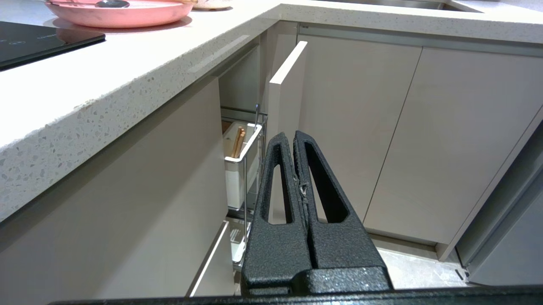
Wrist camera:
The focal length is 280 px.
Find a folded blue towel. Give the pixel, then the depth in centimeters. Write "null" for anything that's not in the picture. null
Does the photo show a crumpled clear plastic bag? no
